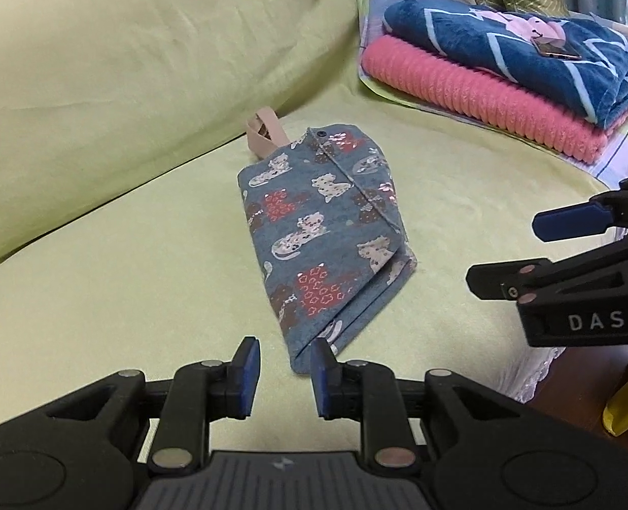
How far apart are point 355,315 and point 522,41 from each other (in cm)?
57.2

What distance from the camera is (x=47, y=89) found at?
0.435 meters

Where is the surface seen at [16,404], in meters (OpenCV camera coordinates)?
(-0.320, 0.164, 0.295)

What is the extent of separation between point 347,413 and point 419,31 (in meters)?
0.738

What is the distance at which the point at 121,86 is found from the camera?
50.2 centimetres

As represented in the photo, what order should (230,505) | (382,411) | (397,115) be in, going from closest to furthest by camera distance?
1. (230,505)
2. (382,411)
3. (397,115)

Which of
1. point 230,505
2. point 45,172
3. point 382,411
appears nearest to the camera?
point 230,505

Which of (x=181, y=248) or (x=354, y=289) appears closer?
(x=354, y=289)

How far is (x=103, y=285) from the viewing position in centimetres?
42.1

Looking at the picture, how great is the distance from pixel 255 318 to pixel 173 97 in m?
0.420

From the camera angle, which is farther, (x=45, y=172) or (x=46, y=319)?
(x=45, y=172)

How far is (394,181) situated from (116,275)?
1.246ft

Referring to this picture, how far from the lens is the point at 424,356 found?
11.49 inches

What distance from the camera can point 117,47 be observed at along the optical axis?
18.51 inches

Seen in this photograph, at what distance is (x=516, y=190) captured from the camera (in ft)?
1.470

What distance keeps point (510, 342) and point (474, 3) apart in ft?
3.220

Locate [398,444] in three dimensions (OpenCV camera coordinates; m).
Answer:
(0.017, 0.036, 0.065)

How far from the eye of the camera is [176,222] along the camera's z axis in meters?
0.497

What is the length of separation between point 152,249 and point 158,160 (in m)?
0.220

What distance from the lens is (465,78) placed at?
575 mm

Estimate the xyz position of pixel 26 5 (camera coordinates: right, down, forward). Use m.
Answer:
(-0.433, -0.392, 0.360)

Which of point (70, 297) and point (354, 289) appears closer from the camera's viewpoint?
point (354, 289)

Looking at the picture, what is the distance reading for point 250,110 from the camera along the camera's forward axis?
0.657 meters
